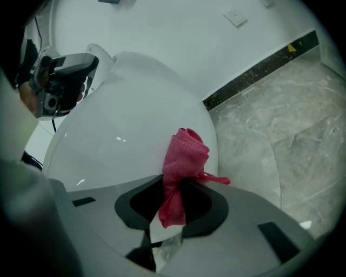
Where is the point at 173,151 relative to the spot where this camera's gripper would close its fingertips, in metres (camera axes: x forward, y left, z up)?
(-0.002, -0.007, 0.034)

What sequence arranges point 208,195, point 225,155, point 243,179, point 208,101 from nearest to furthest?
point 208,195, point 243,179, point 225,155, point 208,101

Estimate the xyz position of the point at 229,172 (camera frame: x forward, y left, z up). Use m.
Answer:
(0.243, -0.198, -0.127)

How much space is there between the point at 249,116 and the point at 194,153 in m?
0.376

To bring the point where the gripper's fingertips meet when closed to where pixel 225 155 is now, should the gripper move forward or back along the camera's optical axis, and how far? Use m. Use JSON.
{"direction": "forward", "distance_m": 0.190}

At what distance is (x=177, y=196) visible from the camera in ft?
0.325

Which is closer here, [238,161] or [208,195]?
[208,195]

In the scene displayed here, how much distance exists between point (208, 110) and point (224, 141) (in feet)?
1.061

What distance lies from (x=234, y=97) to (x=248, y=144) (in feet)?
1.117

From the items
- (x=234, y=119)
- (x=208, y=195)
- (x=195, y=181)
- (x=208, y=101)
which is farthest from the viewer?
(x=208, y=101)

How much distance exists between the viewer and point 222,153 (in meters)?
0.313

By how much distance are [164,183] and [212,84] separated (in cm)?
56.4

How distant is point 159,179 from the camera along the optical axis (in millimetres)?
96

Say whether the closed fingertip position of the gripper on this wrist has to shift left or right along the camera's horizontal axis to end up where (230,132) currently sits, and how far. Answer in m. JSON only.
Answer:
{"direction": "right", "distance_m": 0.266}

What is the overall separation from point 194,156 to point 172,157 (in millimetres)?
29

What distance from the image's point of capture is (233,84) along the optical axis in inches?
14.63

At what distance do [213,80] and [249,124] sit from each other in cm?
33.1

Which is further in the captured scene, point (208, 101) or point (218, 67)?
point (208, 101)

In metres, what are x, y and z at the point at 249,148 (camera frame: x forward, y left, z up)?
(0.227, -0.263, -0.042)

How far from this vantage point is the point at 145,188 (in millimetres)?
70

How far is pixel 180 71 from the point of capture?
1.385 feet

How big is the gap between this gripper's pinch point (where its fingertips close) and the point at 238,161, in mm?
270

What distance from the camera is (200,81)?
44.0 centimetres

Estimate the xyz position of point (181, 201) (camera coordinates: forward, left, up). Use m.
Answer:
(0.098, -0.010, -0.091)

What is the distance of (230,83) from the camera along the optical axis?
0.373 metres

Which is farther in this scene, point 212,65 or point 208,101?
point 208,101

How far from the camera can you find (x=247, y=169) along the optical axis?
0.200m
